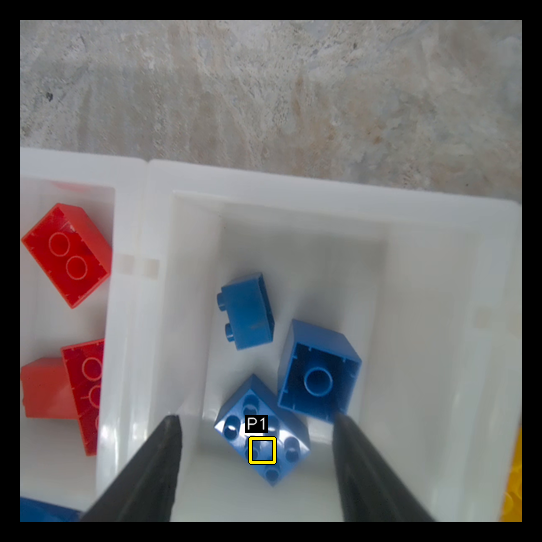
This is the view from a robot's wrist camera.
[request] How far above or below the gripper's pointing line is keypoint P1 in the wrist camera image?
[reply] Just 69 millimeters down.
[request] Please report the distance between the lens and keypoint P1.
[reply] Keypoint P1 sits about 160 millimeters away.
